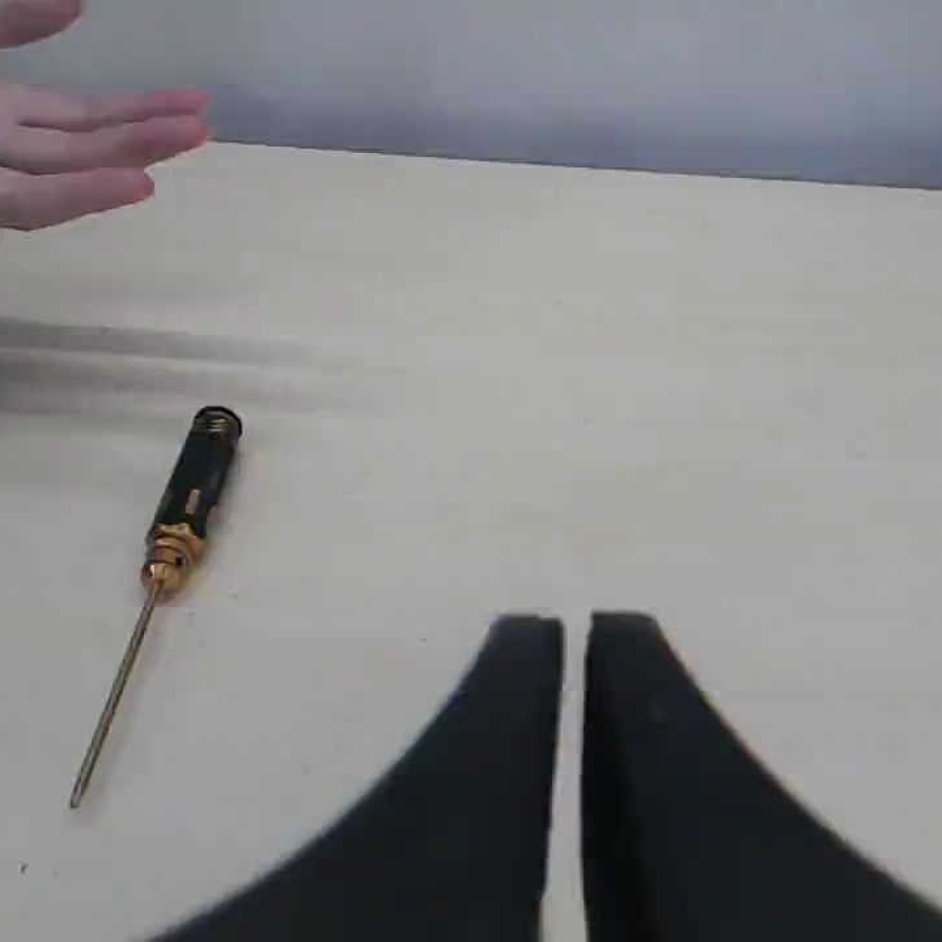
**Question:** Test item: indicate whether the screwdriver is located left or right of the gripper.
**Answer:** left

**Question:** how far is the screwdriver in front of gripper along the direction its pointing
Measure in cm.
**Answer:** 22.8

